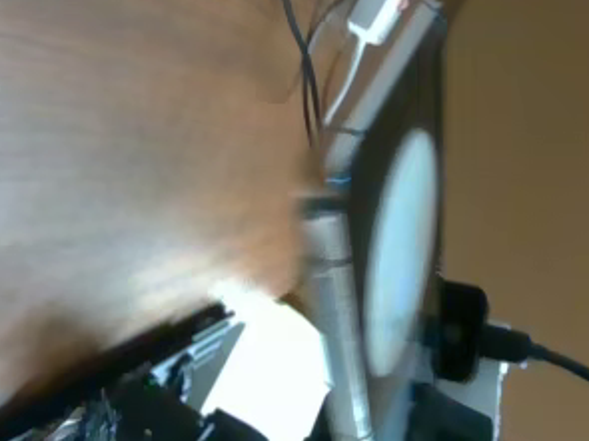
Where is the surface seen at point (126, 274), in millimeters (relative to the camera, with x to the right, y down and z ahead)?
(-118, 39, 488)

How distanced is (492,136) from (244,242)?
45.9 centimetres

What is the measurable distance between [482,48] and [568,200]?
0.850ft

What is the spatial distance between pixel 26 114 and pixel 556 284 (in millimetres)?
807

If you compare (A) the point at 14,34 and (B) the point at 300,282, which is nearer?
(A) the point at 14,34

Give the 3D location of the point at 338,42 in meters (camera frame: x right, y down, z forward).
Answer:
(0.041, -0.160, 0.587)

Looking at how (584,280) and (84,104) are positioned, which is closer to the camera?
(84,104)

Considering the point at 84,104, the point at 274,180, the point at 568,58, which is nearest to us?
the point at 84,104

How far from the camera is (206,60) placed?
1.363ft

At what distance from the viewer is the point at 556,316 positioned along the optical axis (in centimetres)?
92.4

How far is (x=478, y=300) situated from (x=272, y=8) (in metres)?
0.264

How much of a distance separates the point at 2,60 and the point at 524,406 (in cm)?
89.8

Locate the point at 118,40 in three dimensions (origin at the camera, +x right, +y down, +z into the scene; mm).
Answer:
(-85, -88, 333)

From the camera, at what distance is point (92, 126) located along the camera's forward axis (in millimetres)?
355

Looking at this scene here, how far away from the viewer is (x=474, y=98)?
37.41 inches

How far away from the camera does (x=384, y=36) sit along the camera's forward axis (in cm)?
60.9

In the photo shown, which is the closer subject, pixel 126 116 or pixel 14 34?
pixel 14 34

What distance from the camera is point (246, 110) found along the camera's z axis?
50.6 cm

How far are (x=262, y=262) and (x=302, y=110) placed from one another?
23.3cm

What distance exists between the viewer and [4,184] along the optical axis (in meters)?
0.325

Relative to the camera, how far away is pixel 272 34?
470mm

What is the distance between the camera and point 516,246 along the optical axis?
940 mm

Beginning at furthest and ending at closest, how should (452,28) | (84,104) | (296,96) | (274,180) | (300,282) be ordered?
(300,282) → (452,28) → (274,180) → (296,96) → (84,104)
